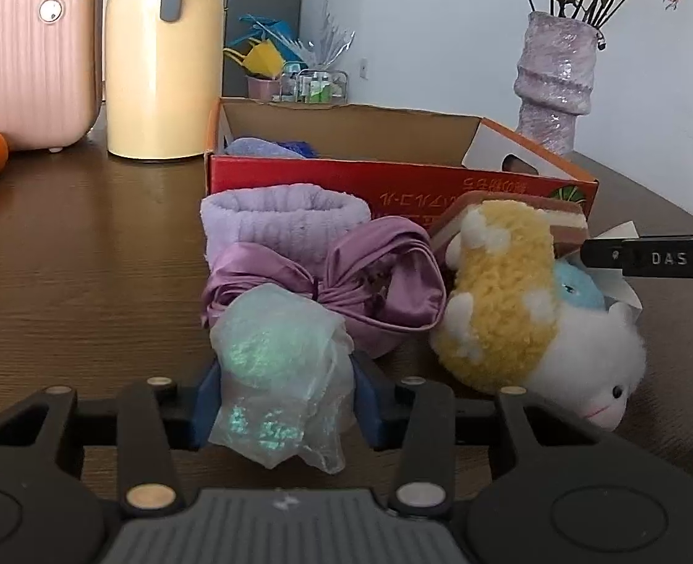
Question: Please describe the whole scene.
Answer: A dark wooden tabletop holds a purple satin bow, a fluffy lilac band, a yellow and white plush toy and a translucent iridescent bundle between the jaws of a gripper. Behind them stands an open red box with some fabric inside. Further back are a pink case, a pale yellow container and a wrapped vase holding stems against a light wall.

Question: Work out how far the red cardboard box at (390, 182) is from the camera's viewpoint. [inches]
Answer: From the lens, the red cardboard box at (390, 182) is about 12.2 in away.

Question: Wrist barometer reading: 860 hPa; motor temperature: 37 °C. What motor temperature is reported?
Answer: The reported motor temperature is 37 °C.

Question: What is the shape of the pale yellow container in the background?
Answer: Roughly cylindrical

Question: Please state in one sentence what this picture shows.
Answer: The picture shows a black gripper in front of a plush toy, soft fabric items and an open cardboard box on a dark wooden table.

